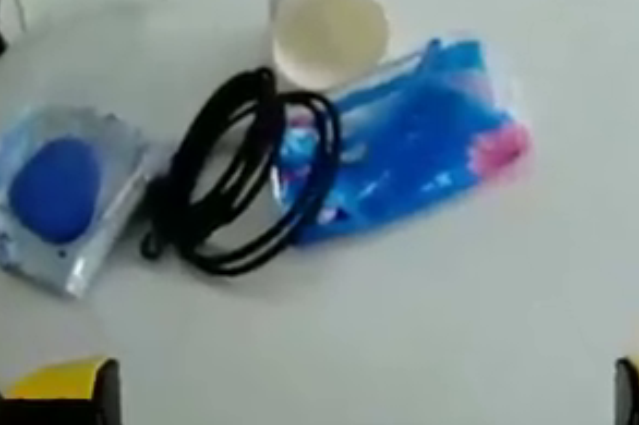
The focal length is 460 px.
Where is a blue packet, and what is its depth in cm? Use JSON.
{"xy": [430, 134], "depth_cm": 22.5}
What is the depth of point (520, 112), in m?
0.248
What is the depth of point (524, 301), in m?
0.180
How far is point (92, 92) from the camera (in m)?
0.349
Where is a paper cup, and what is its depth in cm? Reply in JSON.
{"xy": [328, 29], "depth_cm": 26.6}
